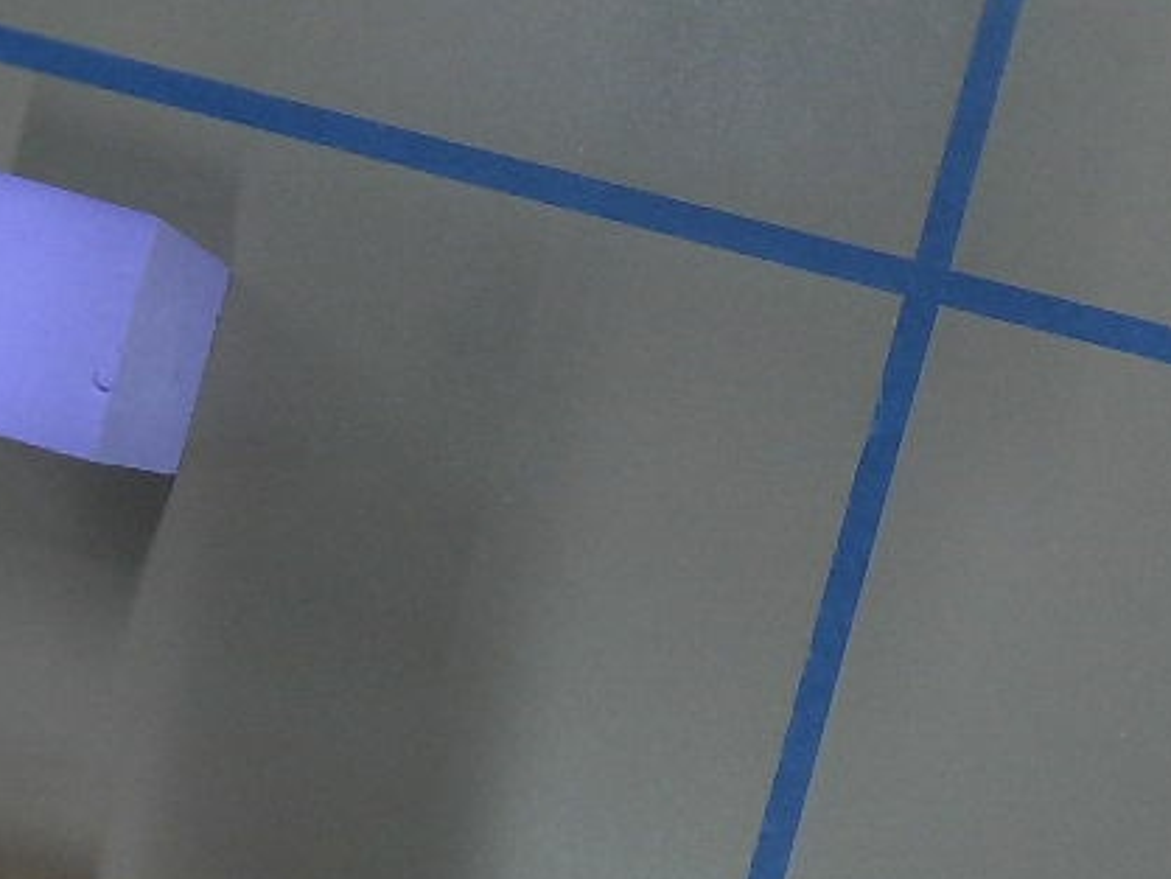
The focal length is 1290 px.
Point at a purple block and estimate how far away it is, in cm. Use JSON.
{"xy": [43, 314], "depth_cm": 30.5}
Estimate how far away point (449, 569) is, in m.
0.366
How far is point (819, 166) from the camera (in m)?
0.362
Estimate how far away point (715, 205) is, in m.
0.363
